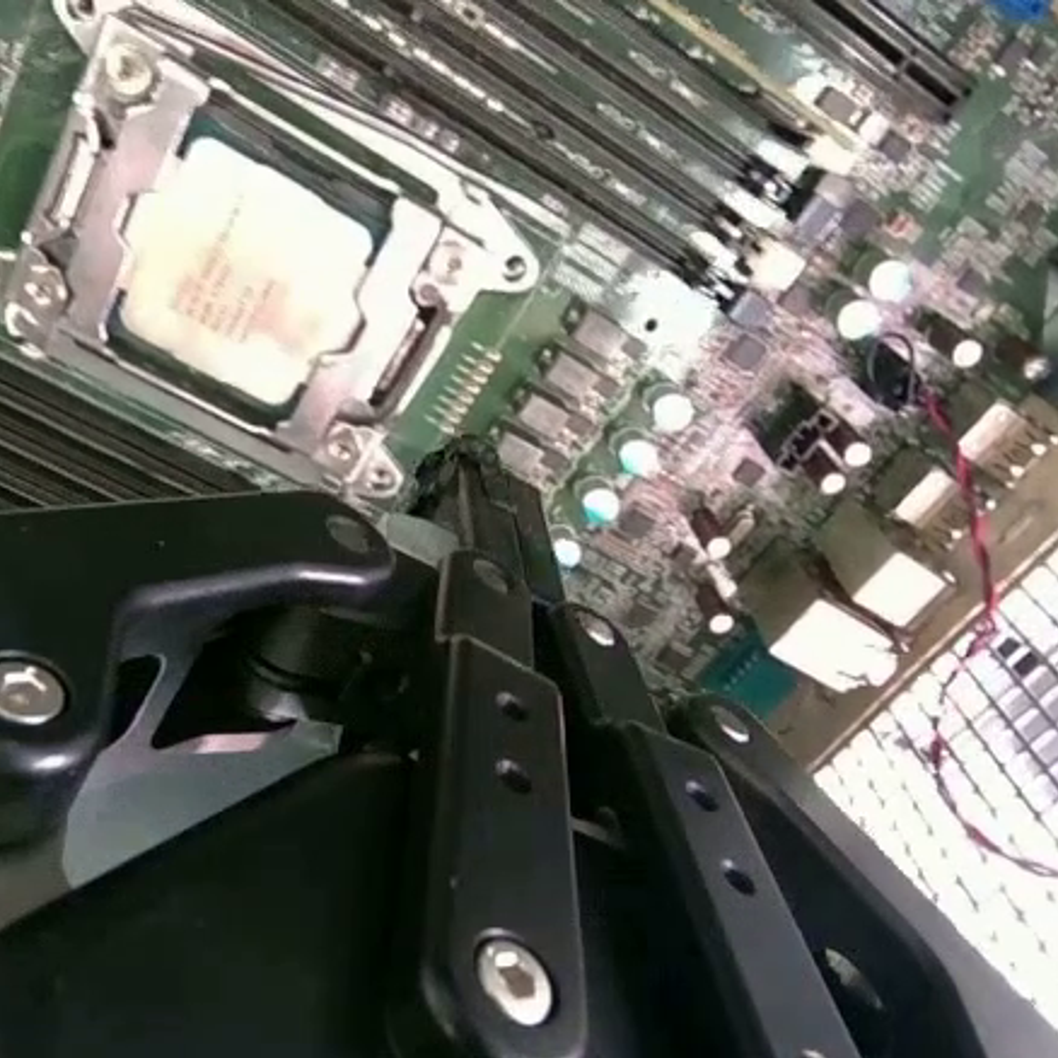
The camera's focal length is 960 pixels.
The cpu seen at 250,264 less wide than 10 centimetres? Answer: Yes.
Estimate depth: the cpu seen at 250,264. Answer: 19.0 centimetres.
